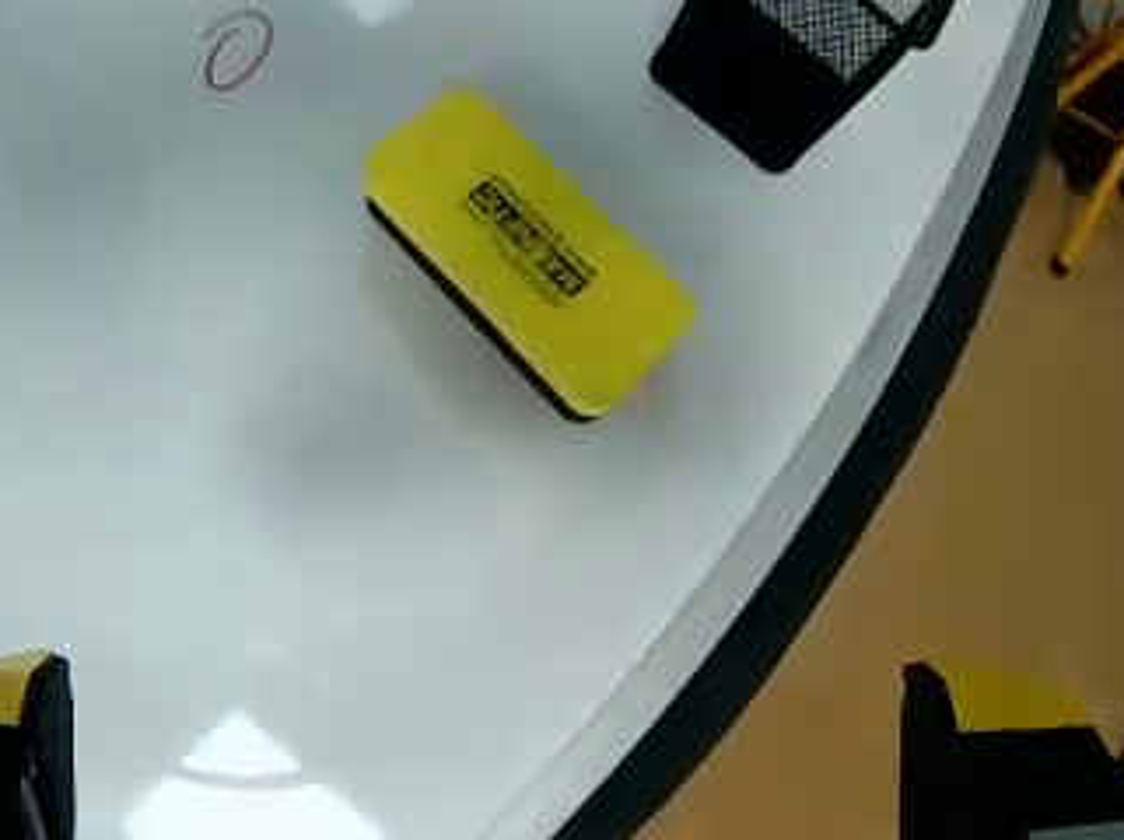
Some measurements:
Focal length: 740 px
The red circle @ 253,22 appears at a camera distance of 265 millimetres.
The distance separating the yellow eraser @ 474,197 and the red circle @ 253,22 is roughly 129 millimetres.
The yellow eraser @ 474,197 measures 53 millimetres across.
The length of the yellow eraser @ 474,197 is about 110 millimetres.
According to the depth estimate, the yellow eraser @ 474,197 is 226 millimetres from the camera.
